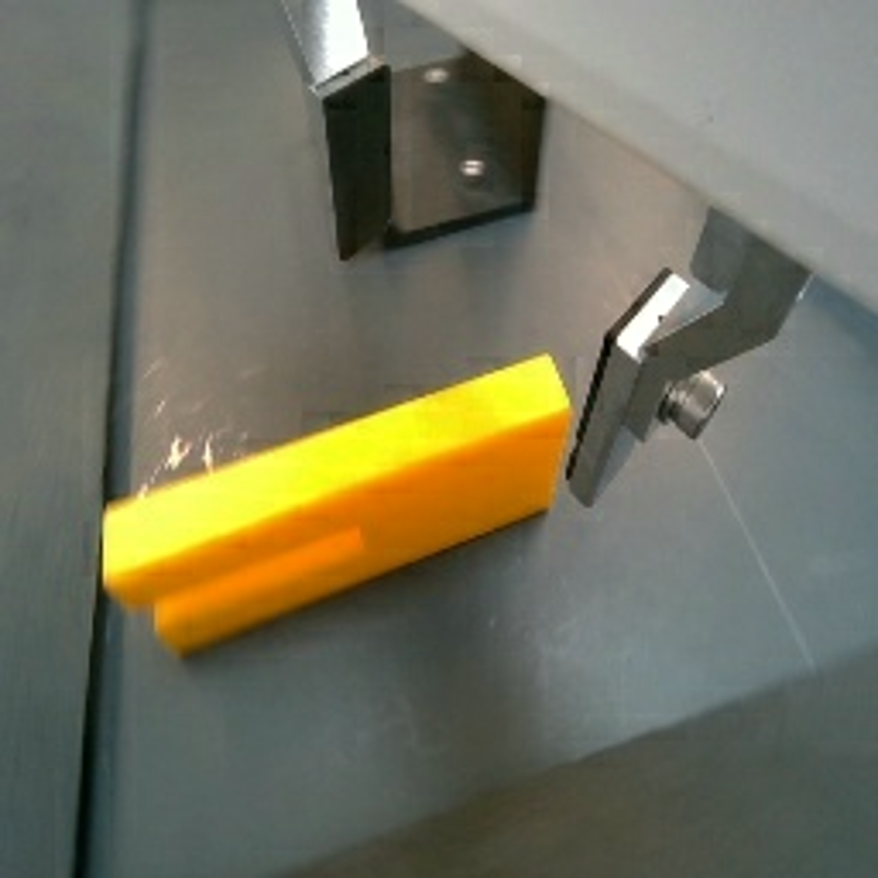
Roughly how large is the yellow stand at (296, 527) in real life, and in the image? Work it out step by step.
True size ≈ 14.9 cm
Edge pixels: (111, 591), (565, 435)
Size in the image = sqrt((565 - 111)^2 + (591 - 435)^2) = 480 px
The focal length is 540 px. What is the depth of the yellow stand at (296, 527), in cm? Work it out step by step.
Depth = focal length * true size / size in the image = 540 * 14.9 / 480 = 16.8 cm
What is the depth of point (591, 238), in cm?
28.9
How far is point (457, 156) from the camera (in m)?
0.310
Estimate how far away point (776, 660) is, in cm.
19.1
